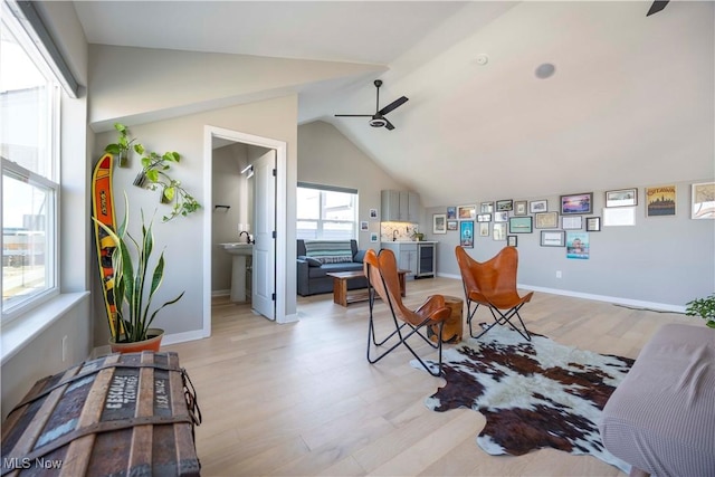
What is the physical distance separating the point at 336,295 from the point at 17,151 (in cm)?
345

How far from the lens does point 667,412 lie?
3.12 ft

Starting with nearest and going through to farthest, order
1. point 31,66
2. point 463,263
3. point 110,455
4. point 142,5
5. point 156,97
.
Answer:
point 110,455 → point 31,66 → point 142,5 → point 156,97 → point 463,263

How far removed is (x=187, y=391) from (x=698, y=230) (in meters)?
6.00

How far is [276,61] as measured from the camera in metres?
2.86

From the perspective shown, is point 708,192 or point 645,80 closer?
point 645,80

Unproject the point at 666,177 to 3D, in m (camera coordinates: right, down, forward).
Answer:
(4.40, -0.88, 3.97)

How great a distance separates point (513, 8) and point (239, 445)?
13.9 feet

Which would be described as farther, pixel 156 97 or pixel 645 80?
pixel 645 80

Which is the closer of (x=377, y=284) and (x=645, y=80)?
(x=377, y=284)

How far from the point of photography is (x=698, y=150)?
355 centimetres

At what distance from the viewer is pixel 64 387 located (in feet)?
3.25

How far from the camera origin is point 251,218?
5.00 m

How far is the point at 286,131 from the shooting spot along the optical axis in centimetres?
325

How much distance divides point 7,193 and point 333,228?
5.17 metres

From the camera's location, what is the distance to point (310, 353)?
2438mm

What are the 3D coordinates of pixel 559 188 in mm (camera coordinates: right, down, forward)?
(3608, -900, 4988)

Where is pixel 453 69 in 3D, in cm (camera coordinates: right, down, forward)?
(128, -226, 373)

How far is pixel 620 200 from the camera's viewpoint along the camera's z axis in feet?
14.6

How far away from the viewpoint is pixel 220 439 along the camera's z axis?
1.41m

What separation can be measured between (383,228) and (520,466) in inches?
233

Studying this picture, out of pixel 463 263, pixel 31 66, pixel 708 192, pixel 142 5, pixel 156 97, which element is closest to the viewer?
pixel 31 66

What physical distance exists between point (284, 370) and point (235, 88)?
258 cm
